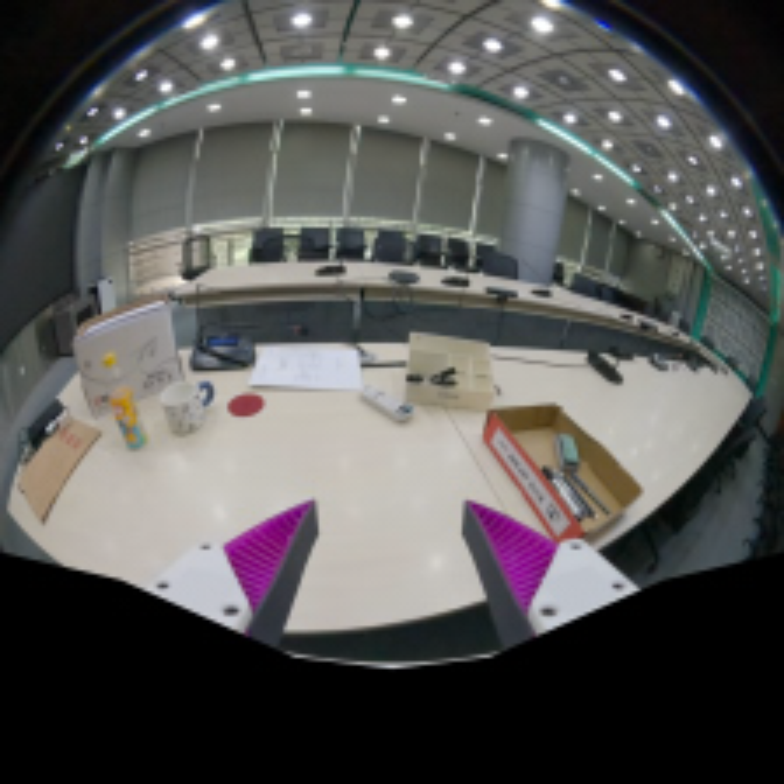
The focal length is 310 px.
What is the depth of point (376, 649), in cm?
94.9
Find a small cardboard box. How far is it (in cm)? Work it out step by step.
Position in the image: (428, 355)
Opposite edges: (407, 367), (491, 375)
Apparent span = sqrt((491 - 407)^2 + (375 - 367)^2) = 84 px
Physical span ≈ 21.8 cm
Distance from the camera = focal length * physical span / apparent span = 310 * 21.8 / 84 = 80.5 cm
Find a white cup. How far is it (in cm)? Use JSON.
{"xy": [187, 404], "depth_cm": 51.7}
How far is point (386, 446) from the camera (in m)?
0.603
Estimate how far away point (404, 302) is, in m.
2.002
